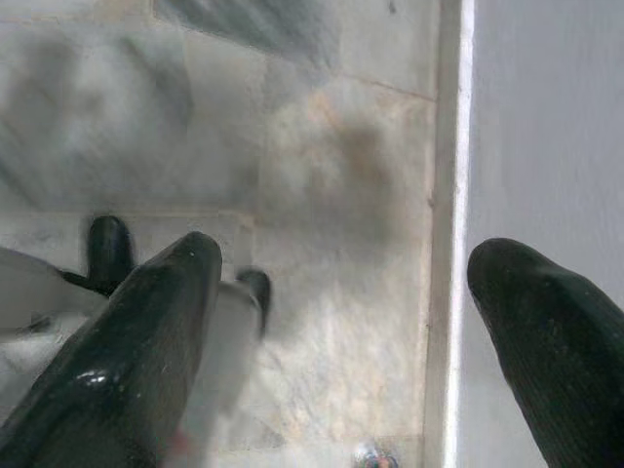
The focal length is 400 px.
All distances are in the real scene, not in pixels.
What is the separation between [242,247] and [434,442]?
0.430 metres

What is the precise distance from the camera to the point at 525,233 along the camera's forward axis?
0.473m

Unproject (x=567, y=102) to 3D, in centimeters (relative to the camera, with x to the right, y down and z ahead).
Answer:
(26.4, -12.5, 40.9)

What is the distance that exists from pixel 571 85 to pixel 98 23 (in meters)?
0.670

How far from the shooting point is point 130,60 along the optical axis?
632 millimetres

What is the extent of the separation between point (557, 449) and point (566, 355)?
17mm

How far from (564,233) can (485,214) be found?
0.506ft

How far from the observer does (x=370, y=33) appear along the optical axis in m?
0.675

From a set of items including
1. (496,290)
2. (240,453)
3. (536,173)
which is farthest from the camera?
(240,453)

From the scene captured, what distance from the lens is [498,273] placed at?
0.289 feet

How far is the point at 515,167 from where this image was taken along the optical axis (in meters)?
0.495

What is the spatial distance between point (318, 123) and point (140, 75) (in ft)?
0.959

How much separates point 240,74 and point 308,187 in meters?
0.215

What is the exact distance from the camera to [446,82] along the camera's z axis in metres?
0.645

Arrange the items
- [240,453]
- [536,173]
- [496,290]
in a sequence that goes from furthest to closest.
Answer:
[240,453] → [536,173] → [496,290]

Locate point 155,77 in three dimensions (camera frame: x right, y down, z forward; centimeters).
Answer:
(-25.0, -23.5, 63.4)

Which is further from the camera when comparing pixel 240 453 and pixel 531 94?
pixel 240 453

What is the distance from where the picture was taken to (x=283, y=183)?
0.643m

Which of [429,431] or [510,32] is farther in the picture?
[429,431]

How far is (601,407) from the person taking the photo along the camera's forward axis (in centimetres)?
5.9

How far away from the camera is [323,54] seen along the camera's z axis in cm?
66.4

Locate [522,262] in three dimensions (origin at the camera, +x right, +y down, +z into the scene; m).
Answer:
(0.045, 0.008, 0.084)

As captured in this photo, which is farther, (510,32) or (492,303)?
(510,32)
